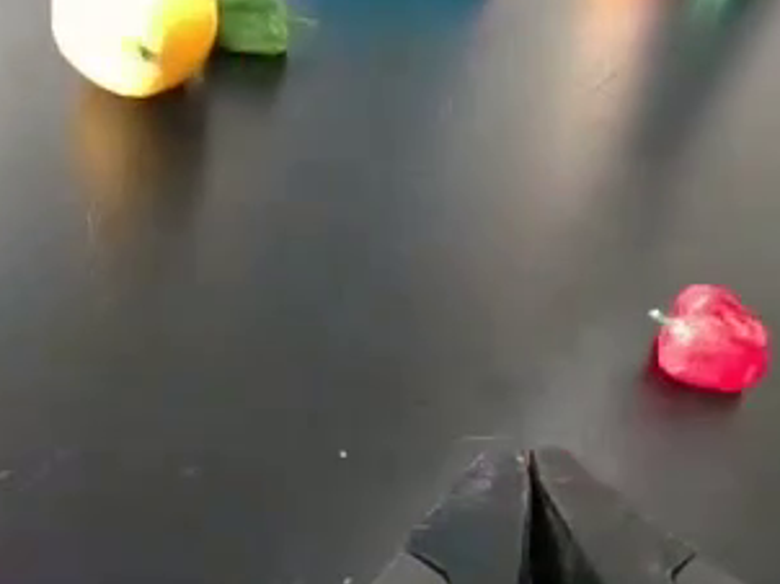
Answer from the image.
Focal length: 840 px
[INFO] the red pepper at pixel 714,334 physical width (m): 0.034
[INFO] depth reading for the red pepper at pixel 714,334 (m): 0.252
